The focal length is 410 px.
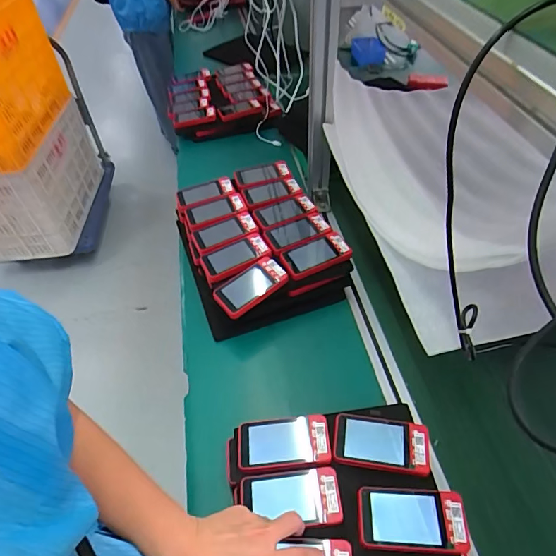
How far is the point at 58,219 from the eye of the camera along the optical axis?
1.666m

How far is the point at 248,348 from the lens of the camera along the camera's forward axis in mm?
725

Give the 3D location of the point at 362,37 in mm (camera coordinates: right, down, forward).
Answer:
(353, -1006, 1732)

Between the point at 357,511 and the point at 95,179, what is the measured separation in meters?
1.967

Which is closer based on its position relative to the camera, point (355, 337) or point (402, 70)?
point (355, 337)

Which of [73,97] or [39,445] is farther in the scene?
[73,97]

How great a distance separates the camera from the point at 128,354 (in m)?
1.750

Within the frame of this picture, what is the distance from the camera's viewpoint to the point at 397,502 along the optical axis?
0.494 meters

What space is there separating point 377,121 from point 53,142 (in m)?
1.325

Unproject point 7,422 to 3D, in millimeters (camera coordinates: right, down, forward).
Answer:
(-149, 79, 228)

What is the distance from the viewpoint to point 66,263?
186.0cm

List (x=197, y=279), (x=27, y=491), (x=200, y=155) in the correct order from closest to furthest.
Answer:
1. (x=27, y=491)
2. (x=197, y=279)
3. (x=200, y=155)

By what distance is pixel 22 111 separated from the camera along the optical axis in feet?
4.941

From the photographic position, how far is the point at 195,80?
1247 millimetres

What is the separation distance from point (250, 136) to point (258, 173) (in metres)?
0.260

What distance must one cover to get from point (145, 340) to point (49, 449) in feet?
5.073

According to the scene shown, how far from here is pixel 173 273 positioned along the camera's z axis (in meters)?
1.778

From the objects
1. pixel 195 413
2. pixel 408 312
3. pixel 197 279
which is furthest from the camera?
pixel 197 279

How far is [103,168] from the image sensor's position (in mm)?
2112

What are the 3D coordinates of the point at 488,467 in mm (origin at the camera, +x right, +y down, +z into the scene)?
(303, 273, 595)

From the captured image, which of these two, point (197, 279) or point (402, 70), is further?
point (402, 70)

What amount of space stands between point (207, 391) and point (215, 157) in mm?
761

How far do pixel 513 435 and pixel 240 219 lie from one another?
1.878ft
